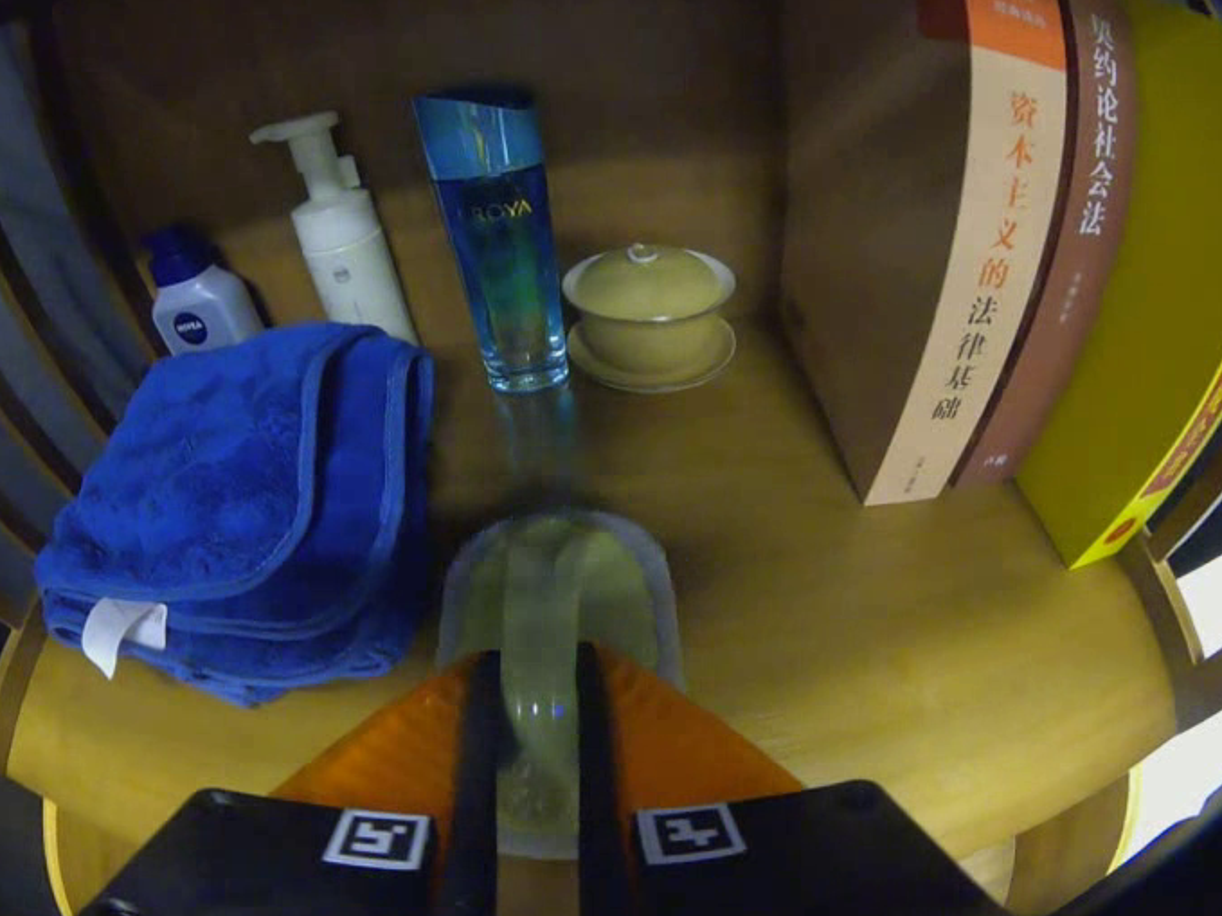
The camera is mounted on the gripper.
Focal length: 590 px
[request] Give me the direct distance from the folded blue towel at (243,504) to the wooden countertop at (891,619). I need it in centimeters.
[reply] 24.6 cm
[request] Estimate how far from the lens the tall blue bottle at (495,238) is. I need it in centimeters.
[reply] 25.2 cm
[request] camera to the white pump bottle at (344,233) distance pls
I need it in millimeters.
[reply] 281 mm
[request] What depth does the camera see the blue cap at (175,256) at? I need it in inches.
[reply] 11.3 in
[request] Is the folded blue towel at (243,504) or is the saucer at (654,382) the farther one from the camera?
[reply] the saucer
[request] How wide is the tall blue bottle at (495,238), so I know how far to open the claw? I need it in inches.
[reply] 1.8 in
